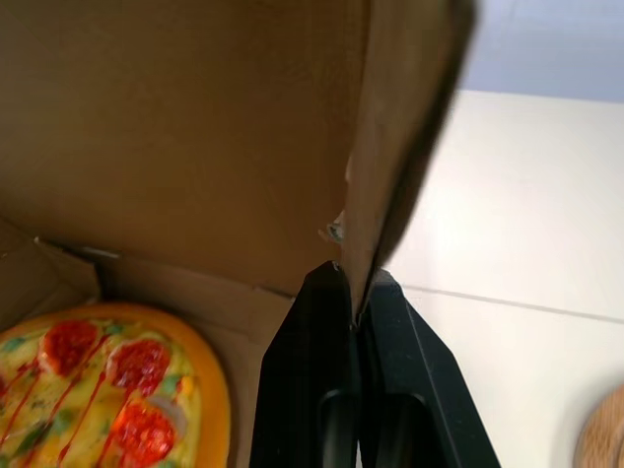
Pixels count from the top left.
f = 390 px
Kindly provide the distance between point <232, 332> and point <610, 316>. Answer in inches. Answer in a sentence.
As the crow flies, point <232, 332> to point <610, 316> is 10 inches.

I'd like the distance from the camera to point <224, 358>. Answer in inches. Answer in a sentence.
Point <224, 358> sits 9 inches from the camera.

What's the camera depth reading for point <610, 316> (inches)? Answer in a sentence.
Point <610, 316> has a depth from the camera of 10 inches.

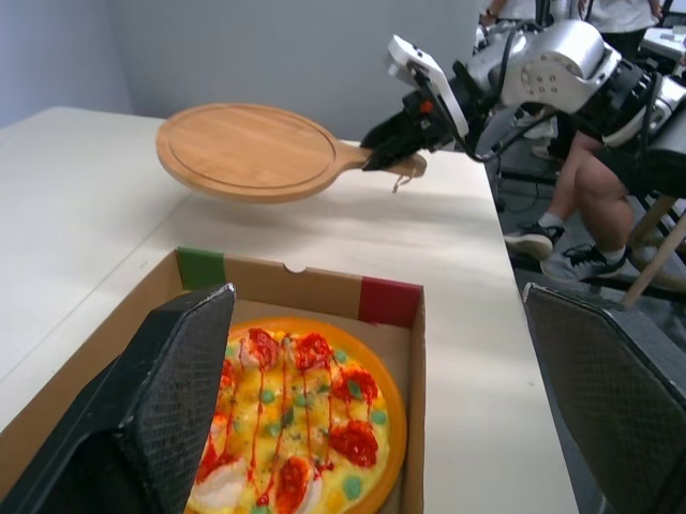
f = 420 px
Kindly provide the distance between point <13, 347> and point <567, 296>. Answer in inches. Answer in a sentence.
As the crow flies, point <13, 347> to point <567, 296> is 15 inches.

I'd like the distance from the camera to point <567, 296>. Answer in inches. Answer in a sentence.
Point <567, 296> sits 3 inches from the camera.

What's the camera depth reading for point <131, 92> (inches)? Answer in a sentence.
Point <131, 92> has a depth from the camera of 34 inches.

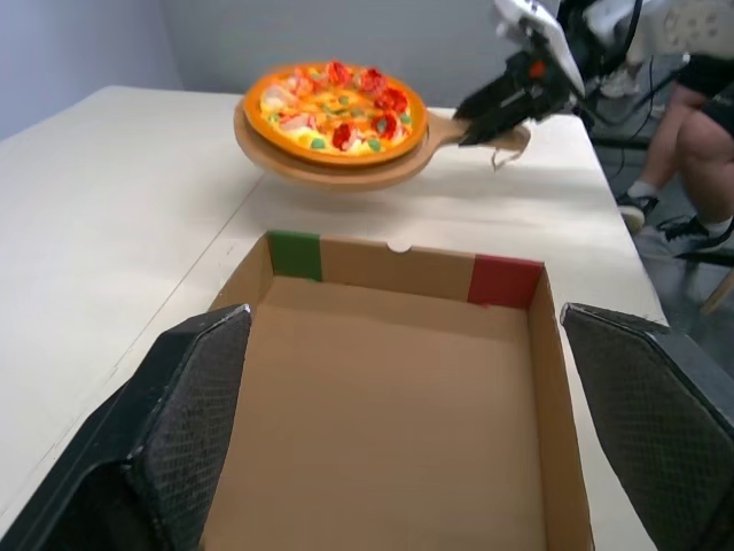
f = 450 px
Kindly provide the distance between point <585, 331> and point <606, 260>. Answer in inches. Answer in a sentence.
As the crow flies, point <585, 331> to point <606, 260> is 14 inches.

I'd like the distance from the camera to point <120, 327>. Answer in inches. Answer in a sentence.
Point <120, 327> sits 13 inches from the camera.

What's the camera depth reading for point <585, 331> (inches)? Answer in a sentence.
Point <585, 331> has a depth from the camera of 4 inches.

